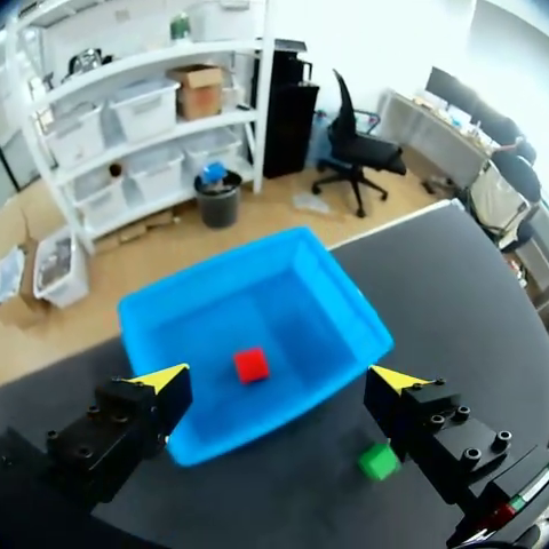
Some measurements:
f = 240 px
The red cube at pixel <253, 364> less wide than 60 millimetres?
=> Yes.
At what distance from the camera does the blue plastic box at pixel <279, 276> appear, in millimeters? Digits only.
=> 319
What's the depth of the red cube at pixel <253, 364> in this frame, in millimeters? Digits only.
=> 229
How far is the red cube at pixel <253, 364> from the green cube at pixel <379, 461>, in millimeters? Digits only.
=> 175
